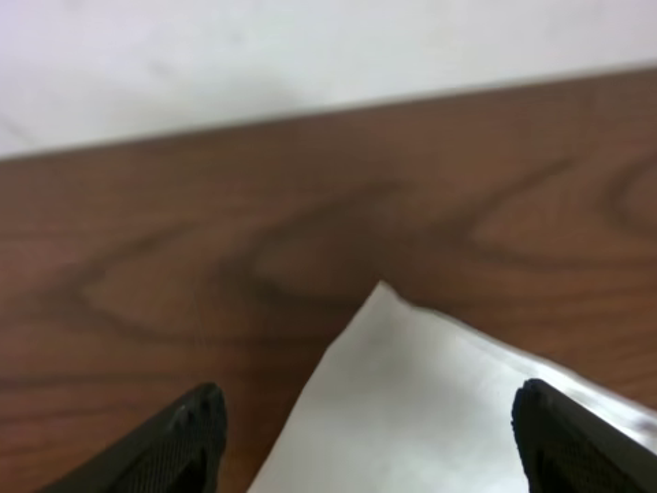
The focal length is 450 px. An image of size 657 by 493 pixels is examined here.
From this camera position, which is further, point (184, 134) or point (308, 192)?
point (184, 134)

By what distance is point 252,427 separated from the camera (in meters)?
0.189

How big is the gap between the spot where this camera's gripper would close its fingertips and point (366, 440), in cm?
9.9

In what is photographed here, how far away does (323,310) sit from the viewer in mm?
212

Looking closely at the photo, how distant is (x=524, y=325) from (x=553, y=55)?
18.4 centimetres

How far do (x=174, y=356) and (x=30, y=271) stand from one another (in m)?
0.091

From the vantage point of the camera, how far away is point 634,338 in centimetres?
19.2

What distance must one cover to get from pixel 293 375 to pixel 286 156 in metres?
0.126

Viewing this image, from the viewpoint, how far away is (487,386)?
18.8cm

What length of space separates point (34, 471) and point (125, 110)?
7.21 inches

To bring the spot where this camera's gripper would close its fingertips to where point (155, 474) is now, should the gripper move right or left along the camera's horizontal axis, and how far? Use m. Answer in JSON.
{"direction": "left", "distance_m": 0.034}

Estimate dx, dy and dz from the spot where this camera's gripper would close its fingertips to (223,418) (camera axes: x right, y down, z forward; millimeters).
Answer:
(-31, 4, 5)

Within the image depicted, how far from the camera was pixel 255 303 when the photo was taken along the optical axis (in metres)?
0.217

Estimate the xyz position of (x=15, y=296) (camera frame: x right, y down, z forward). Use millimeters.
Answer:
(-150, 24, 228)

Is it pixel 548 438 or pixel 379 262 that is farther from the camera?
pixel 379 262

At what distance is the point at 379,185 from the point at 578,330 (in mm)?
124

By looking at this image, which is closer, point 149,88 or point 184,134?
point 149,88

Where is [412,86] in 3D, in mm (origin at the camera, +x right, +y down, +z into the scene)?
(53, -101, 276)

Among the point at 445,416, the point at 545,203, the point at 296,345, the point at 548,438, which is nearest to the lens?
the point at 548,438

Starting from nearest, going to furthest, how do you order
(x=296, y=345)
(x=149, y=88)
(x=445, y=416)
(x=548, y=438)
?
(x=548, y=438) → (x=445, y=416) → (x=296, y=345) → (x=149, y=88)

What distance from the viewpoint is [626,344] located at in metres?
0.192

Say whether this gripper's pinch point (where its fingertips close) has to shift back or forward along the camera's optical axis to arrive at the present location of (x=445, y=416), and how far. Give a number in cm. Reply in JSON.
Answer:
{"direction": "forward", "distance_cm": 8.8}

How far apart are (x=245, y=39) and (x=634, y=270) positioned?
0.235m

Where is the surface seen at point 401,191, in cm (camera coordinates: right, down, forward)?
(4.1, -3.1, 24.3)

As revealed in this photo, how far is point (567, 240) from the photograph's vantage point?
220 millimetres

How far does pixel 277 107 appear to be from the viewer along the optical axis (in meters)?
0.274

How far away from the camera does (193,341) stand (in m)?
0.210
